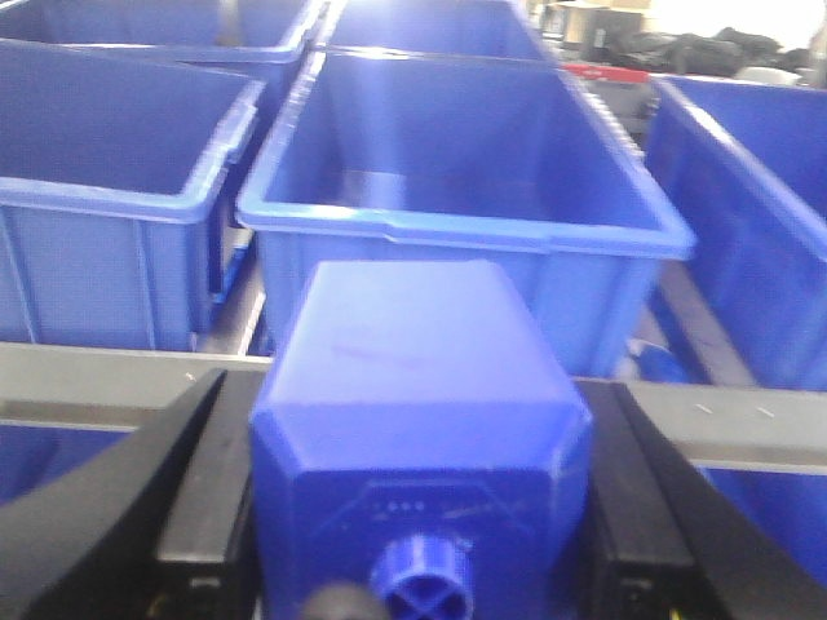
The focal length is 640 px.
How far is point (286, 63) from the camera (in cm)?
72.3
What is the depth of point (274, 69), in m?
0.71
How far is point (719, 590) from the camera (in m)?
0.07
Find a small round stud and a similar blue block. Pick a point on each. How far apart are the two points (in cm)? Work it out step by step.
Small round stud: at (425, 581), depth ≈ 7.7 cm
Similar blue block: at (415, 362), depth ≈ 9.3 cm
Difference across the image ≈ 2.4 cm
Depth difference = 9.3 - 7.7 = 1.6 cm
Straight-line distance = sqrt(difference across the image^2 + depth difference^2) = sqrt(2.4^2 + 1.6^2) = 2.9 cm
